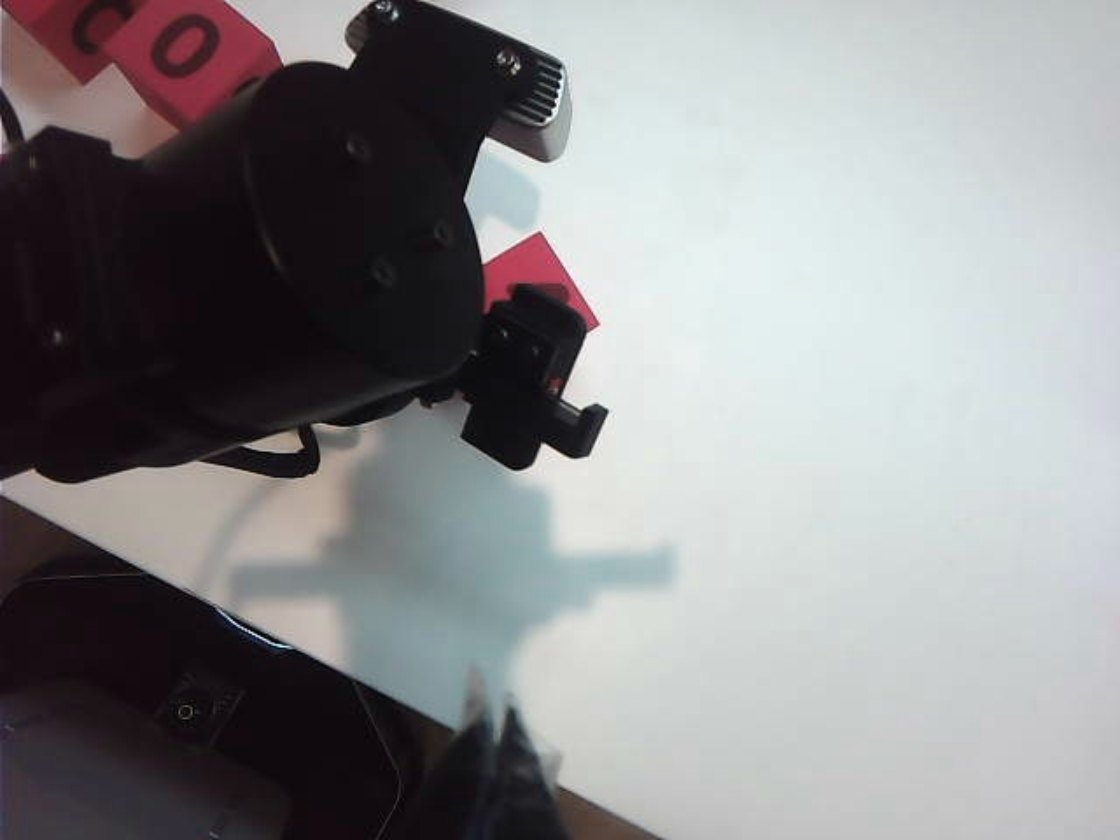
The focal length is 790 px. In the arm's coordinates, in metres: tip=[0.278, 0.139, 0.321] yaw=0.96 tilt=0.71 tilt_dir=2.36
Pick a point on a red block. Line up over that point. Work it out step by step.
Red block: at (184, 53)
Going straight down, the gripper lands at: (472, 583)
Error right in the image ≈ -0.131 m
Error up in the image ≈ 0.224 m
Image right, in the arm's axes = (cos(yaw), sin(yaw)) = (cos(0.96), sin(0.96)) = (0.574, 0.819)
Image up, in the arm's axes = (-sin(yaw), cos(yaw)) = (-0.819, 0.574)
Move = error right * image right + error up * image up = -0.131 * (0.574, 0.819) + 0.224 * (-0.819, 0.574) = (-0.259, 0.021) m
Target = tip + move = (0.278, 0.139) + (-0.259, 0.021) = (0.019, 0.160) m
Length of the move = sqrt((-0.259)^2 + 0.021^2) = 0.260 m
Already lined up (within 0.02 m)? 0.260 >= 0.02, so no
